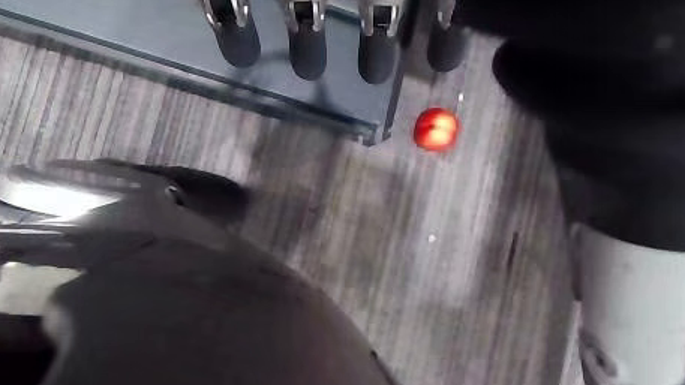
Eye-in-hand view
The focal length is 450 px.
> Estimate the camera's range to the small red ball at (x=436, y=126).
around 544 mm
> Hey, how wide's the small red ball at (x=436, y=126)?
around 52 mm
